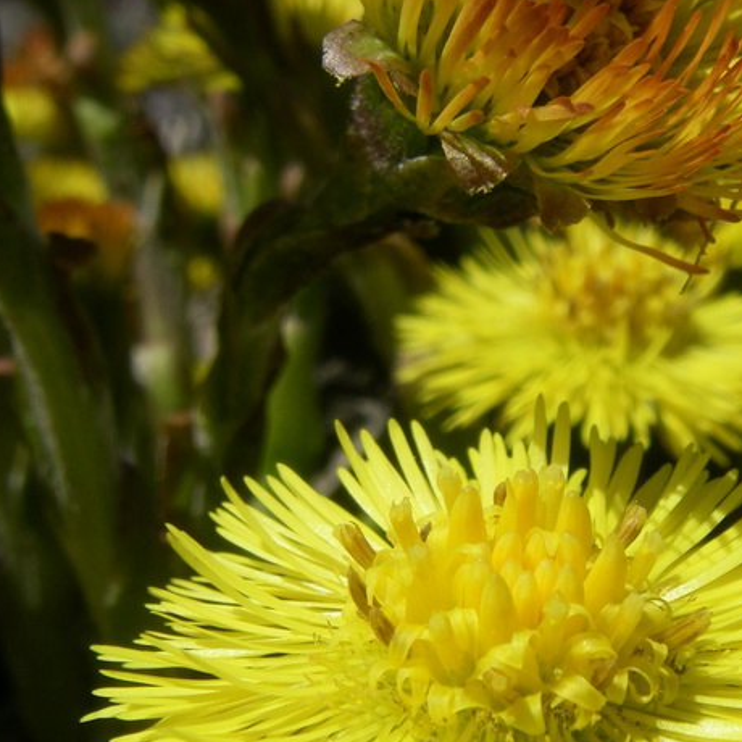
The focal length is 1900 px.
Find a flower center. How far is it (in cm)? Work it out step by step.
Location: (516, 605)
Edge pixels: (349, 579), (697, 634)
Apparent span = √((697 - 349)² + (634 - 579)²) = 352 px
Real span ≈ 1.4 cm
Distance = focal length · real span / apparent span = 1900 · 1.4 / 352 = 7.6 cm
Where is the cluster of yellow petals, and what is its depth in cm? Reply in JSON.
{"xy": [607, 342], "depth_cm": 10.5}
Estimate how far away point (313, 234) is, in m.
0.080
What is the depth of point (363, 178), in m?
0.077
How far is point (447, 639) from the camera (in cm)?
7.2
